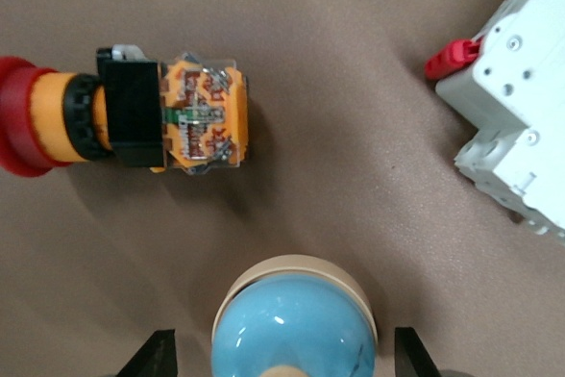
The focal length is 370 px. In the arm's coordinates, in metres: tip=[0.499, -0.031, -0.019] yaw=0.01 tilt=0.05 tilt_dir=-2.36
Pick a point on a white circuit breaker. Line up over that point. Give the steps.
White circuit breaker: at (536, 87)
Where the gripper would land: (285, 335)
Offset right in the image ≈ 0.076 m
Offset up in the image ≈ 0.098 m
Image right, in the arm's axes = (cos(yaw), sin(yaw)) = (cos(0.01), sin(0.01)) = (1.000, 0.010)
Image up, in the arm's axes = (-sin(yaw), cos(yaw)) = (-0.010, 1.000)
Move = offset right · image right + offset up · image up = 0.076 · (1.000, 0.010) + 0.098 · (-0.010, 1.000) = (0.075, 0.099) m
New position = tip + move = (0.499, -0.031) + (0.075, 0.099) = (0.574, 0.068) m
Distance to move = √(0.075² + 0.099²) = 0.124 m
Lined up before the move (within 0.02 m)? 0.124 ≥ 0.02, so no
